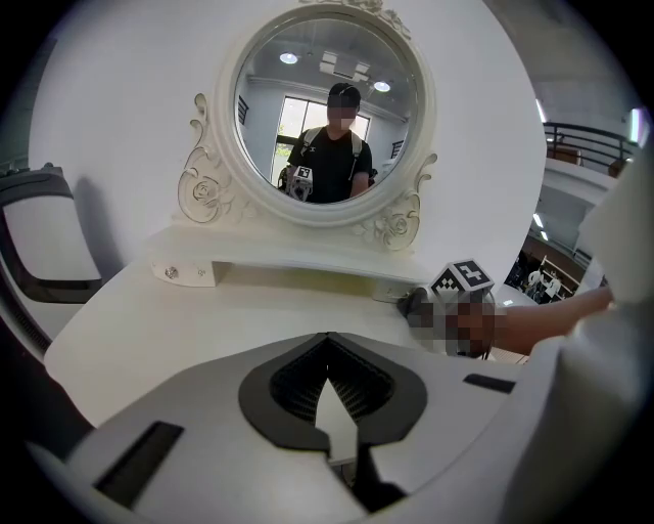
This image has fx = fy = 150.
need distance the spot at (233, 164) to the spot at (288, 349)
Measure in centimeters.
36.6cm.
In the actual world, the spot at (279, 217) is how far from the spot at (302, 254)? Measure in centimeters.
11.1cm.
Does the spot at (435, 233) lie farther from the camera than the spot at (220, 323)?
Yes.
Give the 3D distance separating the spot at (435, 233) and the spot at (358, 281). Measure in centimeters.
33.7cm.
At what distance from the camera does the spot at (302, 254) appear? Measure in centimeters.
33.4cm.
Which one is deeper in the image, the spot at (233, 164) or the spot at (288, 349)?
The spot at (233, 164).
